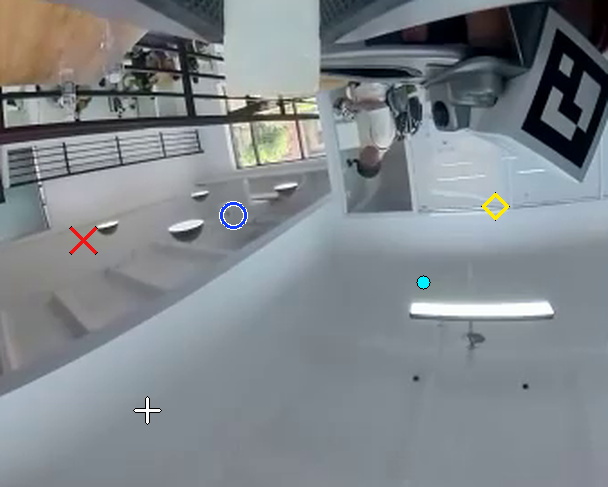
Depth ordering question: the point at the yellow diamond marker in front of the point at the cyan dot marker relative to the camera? yep
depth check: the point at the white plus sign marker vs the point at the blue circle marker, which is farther point at the blue circle marker
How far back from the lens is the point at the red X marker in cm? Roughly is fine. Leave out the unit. 498
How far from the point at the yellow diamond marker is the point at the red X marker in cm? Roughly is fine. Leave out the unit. 727
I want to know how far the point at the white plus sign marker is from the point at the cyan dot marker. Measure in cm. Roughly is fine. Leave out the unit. 316
